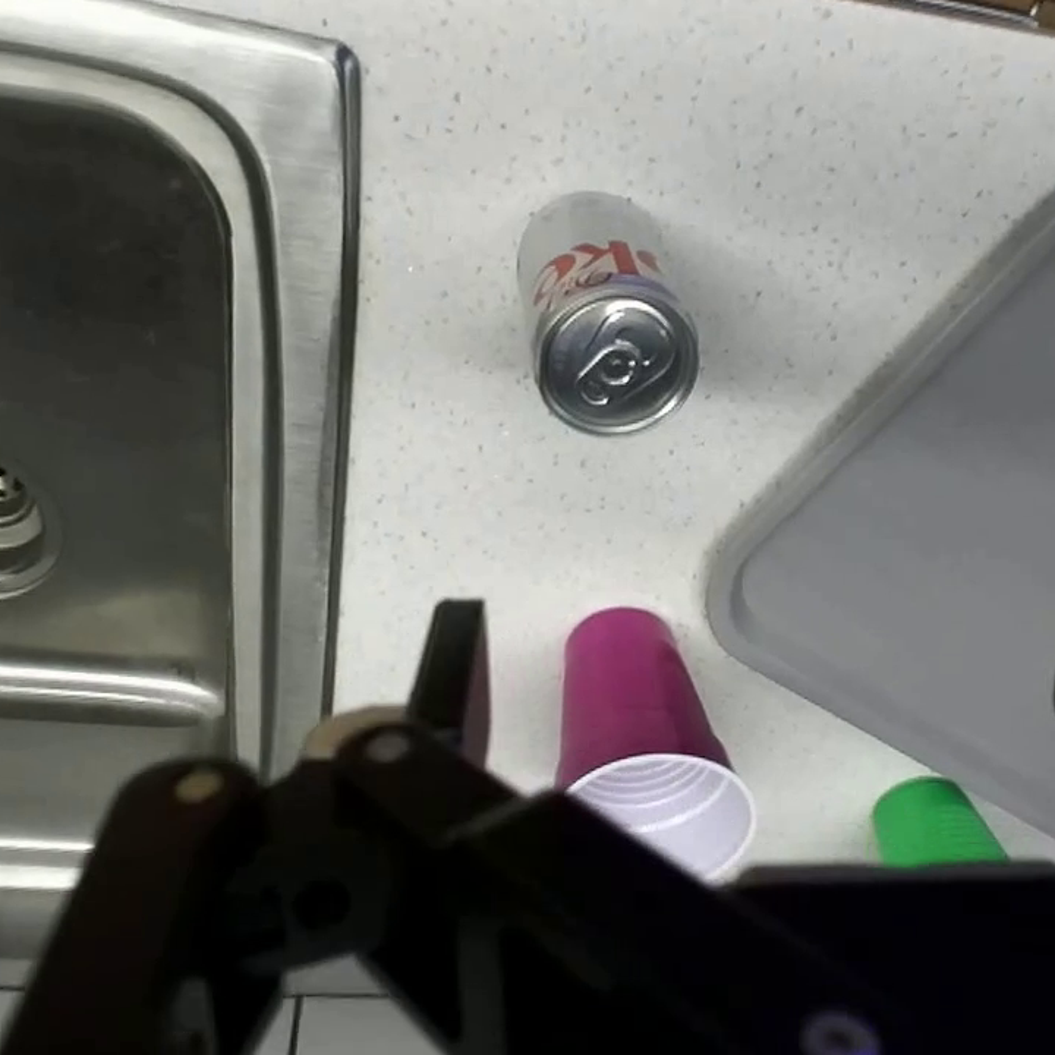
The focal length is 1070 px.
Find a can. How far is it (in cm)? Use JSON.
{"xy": [613, 327], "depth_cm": 34.0}
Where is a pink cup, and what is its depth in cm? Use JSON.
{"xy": [645, 771], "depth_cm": 44.9}
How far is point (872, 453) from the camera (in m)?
0.504
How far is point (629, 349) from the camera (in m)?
0.343
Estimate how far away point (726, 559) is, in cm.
52.1
